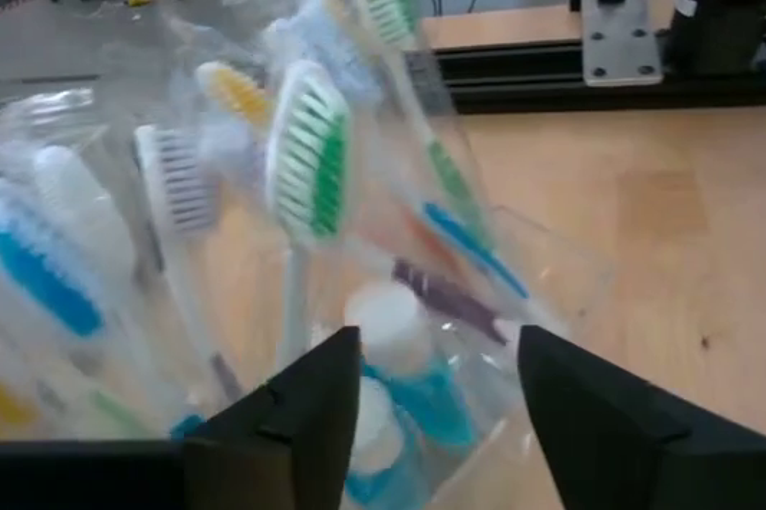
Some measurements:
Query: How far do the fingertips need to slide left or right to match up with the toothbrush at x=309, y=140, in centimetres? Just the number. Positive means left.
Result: 3
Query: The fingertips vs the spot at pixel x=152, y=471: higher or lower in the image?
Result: higher
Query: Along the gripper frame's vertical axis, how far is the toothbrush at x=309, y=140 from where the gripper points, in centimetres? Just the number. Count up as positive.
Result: 4
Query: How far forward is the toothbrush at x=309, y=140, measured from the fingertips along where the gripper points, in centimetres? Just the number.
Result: 2
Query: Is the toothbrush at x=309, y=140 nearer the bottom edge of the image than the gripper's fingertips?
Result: no
